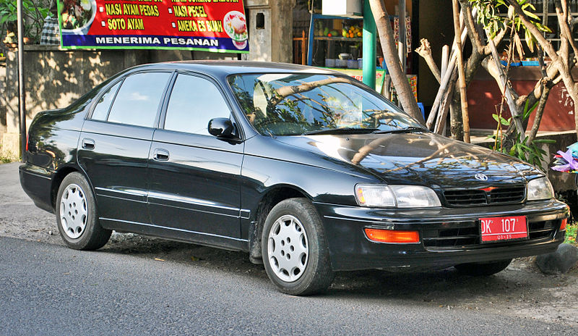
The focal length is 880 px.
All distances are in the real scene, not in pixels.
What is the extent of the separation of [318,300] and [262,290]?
0.49 metres

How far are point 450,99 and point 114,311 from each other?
224 inches

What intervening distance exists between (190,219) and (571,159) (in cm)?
290

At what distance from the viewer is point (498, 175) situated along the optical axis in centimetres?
565

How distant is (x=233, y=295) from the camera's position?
5.80 m

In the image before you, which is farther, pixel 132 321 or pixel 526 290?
pixel 526 290

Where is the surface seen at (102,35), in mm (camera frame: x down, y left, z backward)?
(-2162, 3051, -14445)

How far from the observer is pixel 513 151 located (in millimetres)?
9219

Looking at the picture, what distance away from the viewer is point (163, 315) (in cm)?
524

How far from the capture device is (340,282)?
6332 mm

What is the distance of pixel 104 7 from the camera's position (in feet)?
47.2

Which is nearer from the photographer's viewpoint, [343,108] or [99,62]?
[343,108]

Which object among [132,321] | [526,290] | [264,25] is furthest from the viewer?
[264,25]

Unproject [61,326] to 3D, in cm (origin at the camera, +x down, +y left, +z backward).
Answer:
(90, 130, -502)

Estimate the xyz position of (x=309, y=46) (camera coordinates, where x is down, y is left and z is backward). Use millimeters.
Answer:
(-1879, -320, -13680)

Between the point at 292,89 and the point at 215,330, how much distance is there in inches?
89.9

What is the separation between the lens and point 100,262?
6.94 m

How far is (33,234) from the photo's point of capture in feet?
27.4

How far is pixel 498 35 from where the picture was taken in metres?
9.77

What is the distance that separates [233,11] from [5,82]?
5.09 m

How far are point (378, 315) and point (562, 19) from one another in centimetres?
436

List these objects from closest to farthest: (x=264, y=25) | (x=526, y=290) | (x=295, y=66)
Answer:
(x=526, y=290) → (x=295, y=66) → (x=264, y=25)

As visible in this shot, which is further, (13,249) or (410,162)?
(13,249)
